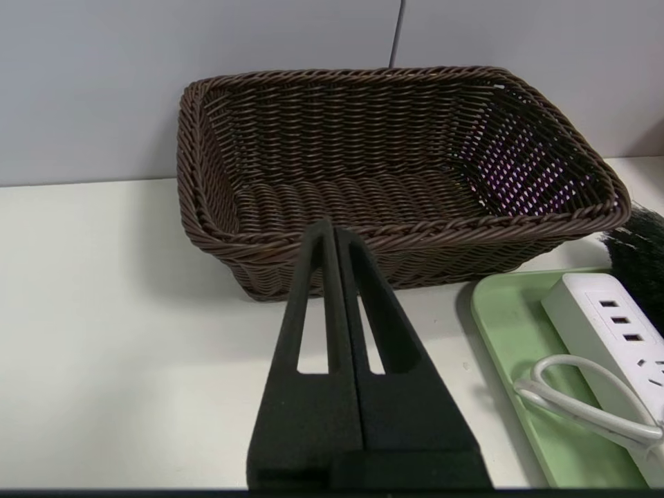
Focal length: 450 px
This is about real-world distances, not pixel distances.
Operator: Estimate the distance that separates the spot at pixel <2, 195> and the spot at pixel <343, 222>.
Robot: 0.327 metres
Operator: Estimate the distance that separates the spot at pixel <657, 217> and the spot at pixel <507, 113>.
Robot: 0.143 metres
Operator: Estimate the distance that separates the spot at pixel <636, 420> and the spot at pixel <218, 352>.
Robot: 0.261 metres
